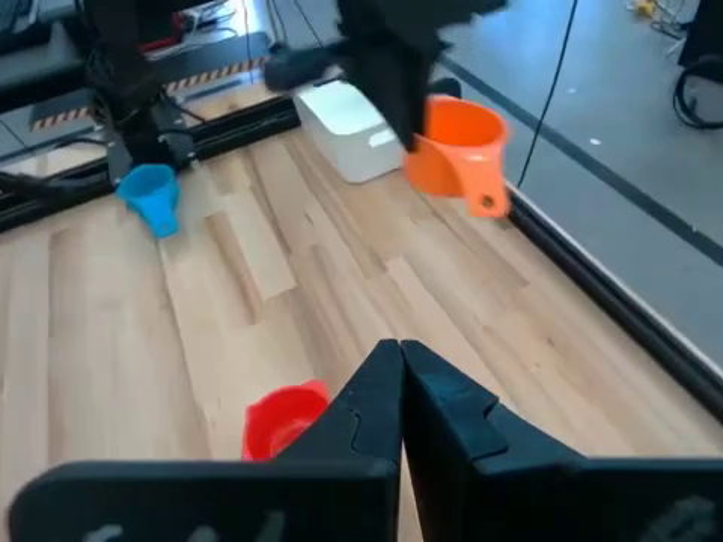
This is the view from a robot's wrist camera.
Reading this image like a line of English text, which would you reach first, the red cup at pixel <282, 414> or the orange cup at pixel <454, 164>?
the red cup
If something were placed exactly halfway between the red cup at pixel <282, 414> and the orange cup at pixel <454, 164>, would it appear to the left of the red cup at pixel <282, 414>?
no
